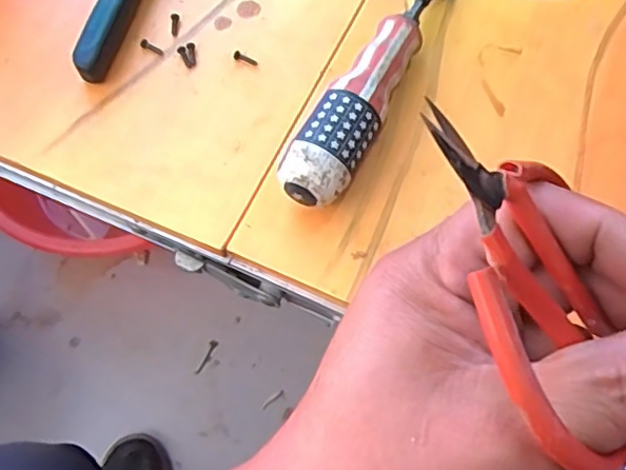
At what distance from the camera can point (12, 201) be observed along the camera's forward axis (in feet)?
2.650

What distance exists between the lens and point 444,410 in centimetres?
15.4

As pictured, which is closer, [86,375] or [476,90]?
[476,90]

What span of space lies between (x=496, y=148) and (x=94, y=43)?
21.3 cm

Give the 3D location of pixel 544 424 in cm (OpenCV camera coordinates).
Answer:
(5.2, 4.2, 14.0)

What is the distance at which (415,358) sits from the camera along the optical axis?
0.528 ft

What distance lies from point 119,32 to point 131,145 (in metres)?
0.066

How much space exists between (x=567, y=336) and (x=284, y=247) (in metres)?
0.157

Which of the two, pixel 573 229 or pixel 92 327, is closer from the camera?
pixel 573 229

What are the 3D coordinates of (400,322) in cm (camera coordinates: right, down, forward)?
(2.3, 2.3, 16.5)

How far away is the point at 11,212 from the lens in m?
0.822

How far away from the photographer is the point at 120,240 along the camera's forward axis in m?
0.760

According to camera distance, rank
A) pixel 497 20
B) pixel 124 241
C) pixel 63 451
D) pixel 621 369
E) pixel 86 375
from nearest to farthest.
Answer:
pixel 621 369, pixel 497 20, pixel 63 451, pixel 124 241, pixel 86 375

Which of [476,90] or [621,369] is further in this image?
[476,90]

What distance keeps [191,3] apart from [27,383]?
2.105 ft

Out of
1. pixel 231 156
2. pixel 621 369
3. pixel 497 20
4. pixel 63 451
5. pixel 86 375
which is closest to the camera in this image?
pixel 621 369

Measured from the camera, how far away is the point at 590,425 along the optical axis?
0.484 ft

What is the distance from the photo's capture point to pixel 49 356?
32.73 inches

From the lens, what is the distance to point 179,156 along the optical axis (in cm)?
31.4

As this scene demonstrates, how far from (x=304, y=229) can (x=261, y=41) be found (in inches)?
4.46

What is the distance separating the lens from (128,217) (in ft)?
1.026

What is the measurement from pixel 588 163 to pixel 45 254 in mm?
756

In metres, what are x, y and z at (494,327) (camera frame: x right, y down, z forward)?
(0.041, 0.021, 0.140)
